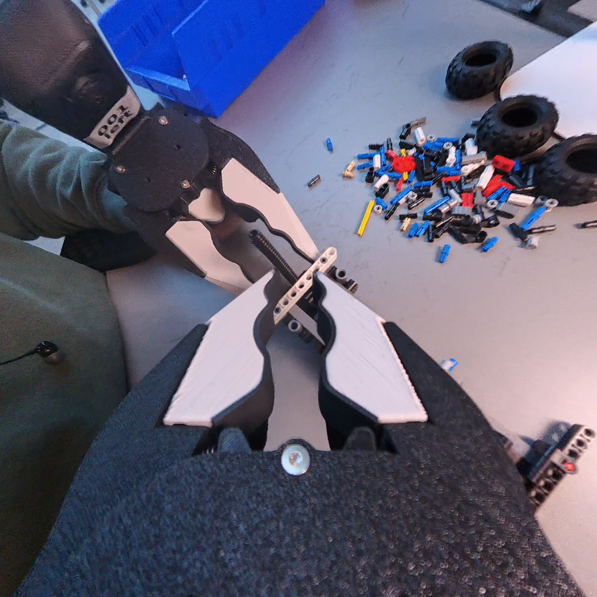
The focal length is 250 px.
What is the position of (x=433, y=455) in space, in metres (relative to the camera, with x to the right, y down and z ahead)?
(0.030, 0.035, 0.056)

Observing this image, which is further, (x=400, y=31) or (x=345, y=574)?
(x=400, y=31)

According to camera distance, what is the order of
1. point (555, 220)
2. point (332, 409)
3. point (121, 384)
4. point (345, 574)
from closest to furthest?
point (345, 574) → point (332, 409) → point (555, 220) → point (121, 384)

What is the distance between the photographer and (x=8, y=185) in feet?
0.909

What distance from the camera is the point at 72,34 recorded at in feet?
0.305

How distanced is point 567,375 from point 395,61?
1.254 feet

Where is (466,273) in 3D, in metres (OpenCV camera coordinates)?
(0.139, -0.021, 0.207)

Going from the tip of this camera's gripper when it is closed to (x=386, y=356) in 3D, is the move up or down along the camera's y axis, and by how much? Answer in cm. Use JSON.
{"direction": "down", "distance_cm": 3.3}

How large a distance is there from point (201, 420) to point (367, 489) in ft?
0.134

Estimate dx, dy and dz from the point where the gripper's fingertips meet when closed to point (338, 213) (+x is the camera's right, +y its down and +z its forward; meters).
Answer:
(0.041, -0.075, 0.109)

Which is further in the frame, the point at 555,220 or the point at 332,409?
the point at 555,220

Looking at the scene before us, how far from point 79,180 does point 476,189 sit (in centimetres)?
38.8

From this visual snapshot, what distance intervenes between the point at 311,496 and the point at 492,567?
29mm

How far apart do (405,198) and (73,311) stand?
35.1 centimetres

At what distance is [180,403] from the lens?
0.219ft

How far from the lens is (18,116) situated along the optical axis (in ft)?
7.805

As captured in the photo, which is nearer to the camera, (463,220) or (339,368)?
(339,368)

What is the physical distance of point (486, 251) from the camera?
208 mm

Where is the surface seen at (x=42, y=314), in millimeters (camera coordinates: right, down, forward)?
(-235, 15, 230)

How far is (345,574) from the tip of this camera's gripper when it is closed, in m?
0.128

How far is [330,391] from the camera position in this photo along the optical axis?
7.1 centimetres

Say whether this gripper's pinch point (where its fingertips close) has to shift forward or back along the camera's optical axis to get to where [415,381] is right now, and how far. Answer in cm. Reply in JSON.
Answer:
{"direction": "back", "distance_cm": 8.0}

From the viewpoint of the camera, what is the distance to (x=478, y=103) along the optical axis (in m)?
0.259

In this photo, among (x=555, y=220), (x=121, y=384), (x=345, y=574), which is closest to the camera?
(x=345, y=574)

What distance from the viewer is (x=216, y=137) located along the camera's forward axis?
6.90 inches

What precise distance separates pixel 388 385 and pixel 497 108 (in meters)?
0.287

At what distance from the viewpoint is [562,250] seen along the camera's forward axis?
7.58 inches
